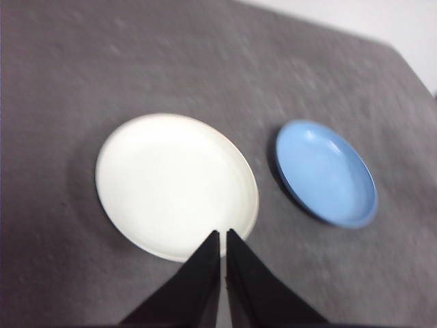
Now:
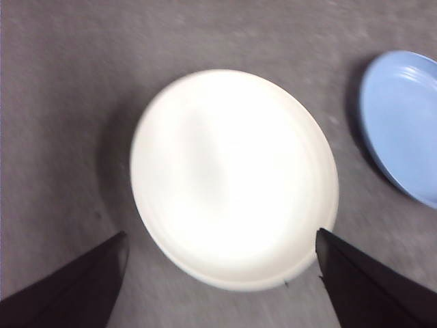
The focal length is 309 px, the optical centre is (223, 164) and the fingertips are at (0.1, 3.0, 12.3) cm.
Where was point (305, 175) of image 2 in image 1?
[235, 193]
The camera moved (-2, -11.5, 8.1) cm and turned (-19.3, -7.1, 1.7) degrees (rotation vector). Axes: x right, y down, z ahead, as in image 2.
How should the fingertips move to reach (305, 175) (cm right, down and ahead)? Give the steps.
Same point in image 1: (235, 193)
Lens distortion: small
With the camera's turn undone = (235, 193) rotated by (19.3, 7.1, -1.7) degrees = (274, 86)
Parallax in y = 86 - 175 = -89 px
Pixels from centre = 86 - 164 = -78 px
Depth = (focal length * move down - pixels from centre * move ahead) / parallax = (309 * (-11.5) - (-78) * 8.1) / (-89) = (-3553.5 - (-631.8)) / (-89) = -2921.7 / (-89) = 32.8 cm
Right of the camera = (x - centre x) * depth / focal length = (305 - 223) * 32.8 / 309 = 8.7 cm
Down from the camera = (y - centre y) * depth / focal length = (175 - 164) * 32.8 / 309 = 1.2 cm
Offset = (right, down, depth) - fingertips = (8.7, 1.2, 32.8) - (0.1, 3.0, 12.3) = (8.6, -1.8, 20.5) cm
Would the fingertips close on that exact spot? no
